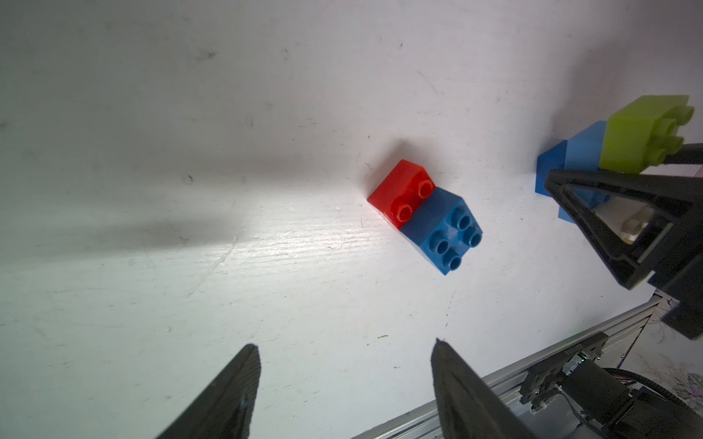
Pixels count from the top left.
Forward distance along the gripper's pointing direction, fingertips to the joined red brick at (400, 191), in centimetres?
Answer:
Approx. 5.7 cm.
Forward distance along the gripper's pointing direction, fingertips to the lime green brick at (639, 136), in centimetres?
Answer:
Approx. 7.9 cm.
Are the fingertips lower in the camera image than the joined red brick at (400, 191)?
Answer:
Yep.
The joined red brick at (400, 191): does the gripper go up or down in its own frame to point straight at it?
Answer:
Up.
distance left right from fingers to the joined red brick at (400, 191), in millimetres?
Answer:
27 mm to the right.
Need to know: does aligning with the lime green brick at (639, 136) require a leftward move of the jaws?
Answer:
Nope.
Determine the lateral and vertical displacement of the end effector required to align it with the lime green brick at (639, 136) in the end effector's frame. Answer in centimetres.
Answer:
16.3 cm to the right, then 6.4 cm up.
